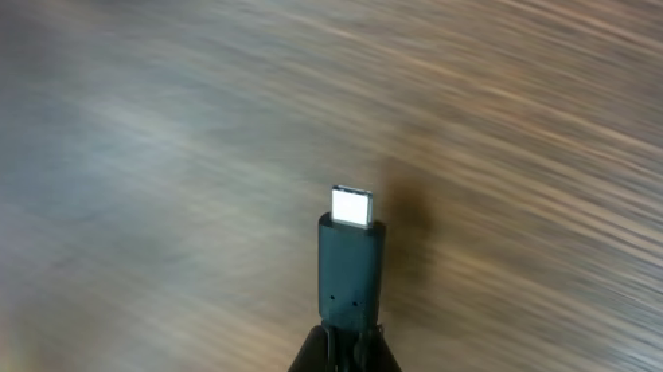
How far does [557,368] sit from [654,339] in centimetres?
2.0

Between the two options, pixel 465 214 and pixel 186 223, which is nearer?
pixel 465 214

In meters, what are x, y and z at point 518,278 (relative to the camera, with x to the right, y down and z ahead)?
(0.038, 0.019, 0.086)

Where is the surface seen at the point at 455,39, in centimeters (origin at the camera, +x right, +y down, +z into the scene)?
(2.1, -2.5, 7.2)

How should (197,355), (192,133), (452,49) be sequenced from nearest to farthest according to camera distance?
(452,49), (192,133), (197,355)

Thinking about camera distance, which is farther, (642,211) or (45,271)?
(45,271)

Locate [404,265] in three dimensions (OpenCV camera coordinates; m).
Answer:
(0.016, 0.017, 0.094)

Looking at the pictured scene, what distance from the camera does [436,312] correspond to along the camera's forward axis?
0.10 metres

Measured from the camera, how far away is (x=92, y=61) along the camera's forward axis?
9.8 centimetres

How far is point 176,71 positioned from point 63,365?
126mm

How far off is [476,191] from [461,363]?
44 millimetres

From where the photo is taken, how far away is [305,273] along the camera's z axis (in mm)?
103

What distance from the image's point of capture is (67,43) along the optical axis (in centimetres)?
9.8

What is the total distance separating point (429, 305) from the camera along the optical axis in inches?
3.77

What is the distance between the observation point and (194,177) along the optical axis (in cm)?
10.2

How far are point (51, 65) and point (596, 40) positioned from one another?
0.11 metres

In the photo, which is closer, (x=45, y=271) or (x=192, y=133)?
(x=192, y=133)

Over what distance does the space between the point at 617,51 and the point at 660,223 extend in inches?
1.24

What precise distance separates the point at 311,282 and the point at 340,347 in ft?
0.07

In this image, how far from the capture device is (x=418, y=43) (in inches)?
2.92

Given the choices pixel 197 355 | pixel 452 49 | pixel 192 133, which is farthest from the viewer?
pixel 197 355

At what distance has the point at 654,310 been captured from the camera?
0.08m

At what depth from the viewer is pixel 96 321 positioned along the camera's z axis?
139mm
